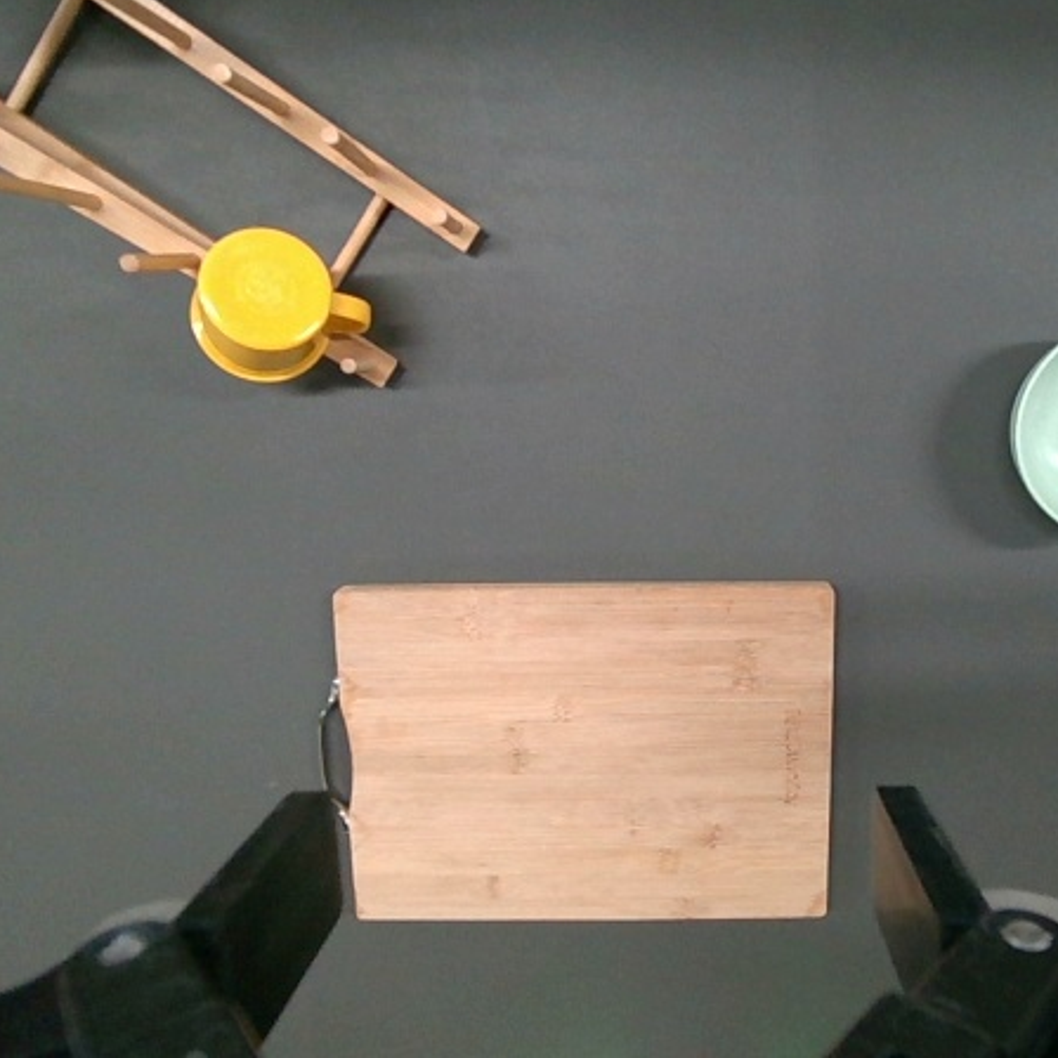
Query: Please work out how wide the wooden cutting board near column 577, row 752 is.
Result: ~32.4 cm.
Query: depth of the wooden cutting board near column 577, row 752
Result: ~62.0 cm.
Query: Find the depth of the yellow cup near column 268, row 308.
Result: ~48.3 cm.
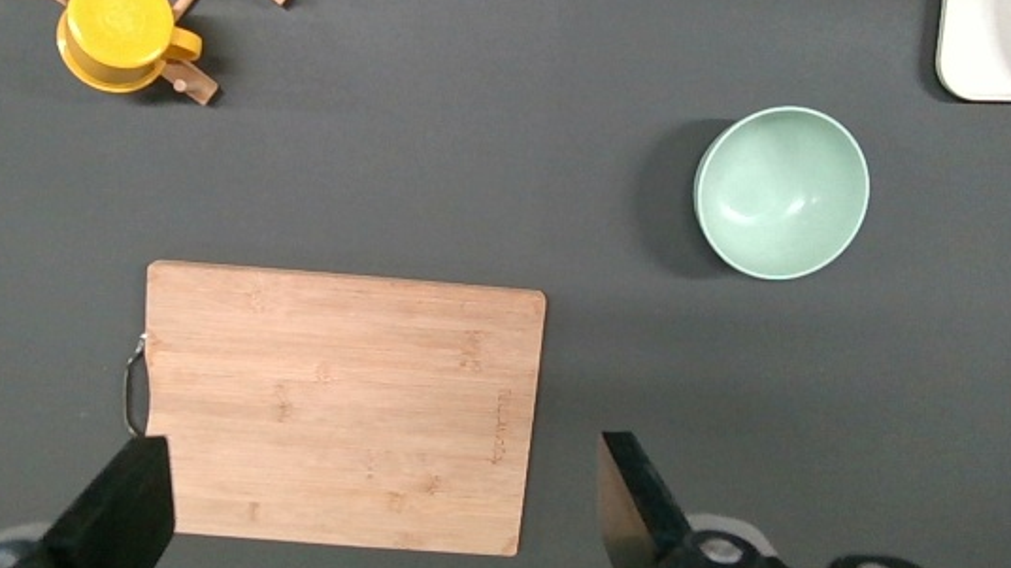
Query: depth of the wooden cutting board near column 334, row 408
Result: ~62.1 cm.
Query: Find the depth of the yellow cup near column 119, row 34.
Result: ~48.3 cm.
